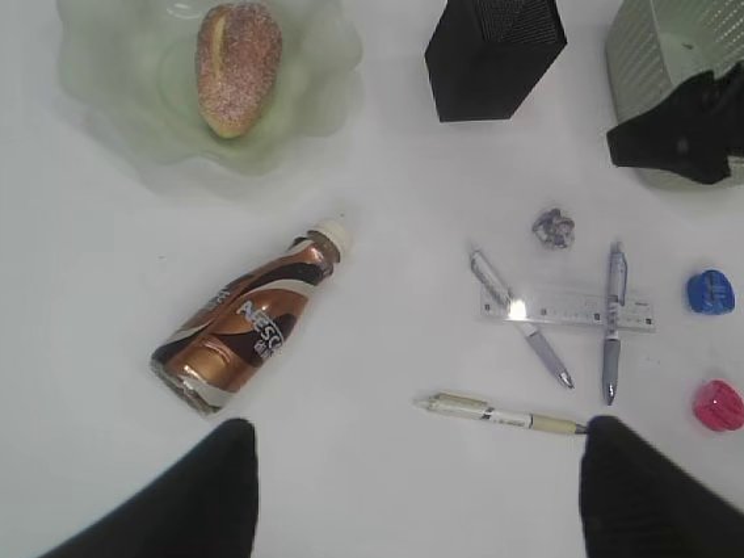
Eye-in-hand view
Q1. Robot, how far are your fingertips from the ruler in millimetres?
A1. about 441 millimeters

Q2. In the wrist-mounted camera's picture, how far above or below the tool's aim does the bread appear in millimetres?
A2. 76 millimeters up

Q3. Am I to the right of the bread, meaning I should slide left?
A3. yep

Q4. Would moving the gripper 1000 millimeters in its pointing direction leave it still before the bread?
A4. nope

